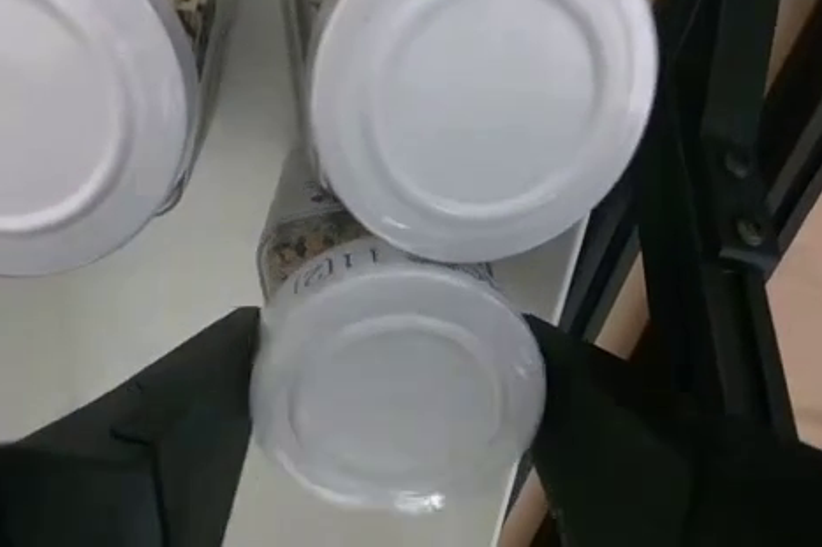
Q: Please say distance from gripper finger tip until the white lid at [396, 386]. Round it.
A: Approx. 0.02 meters.
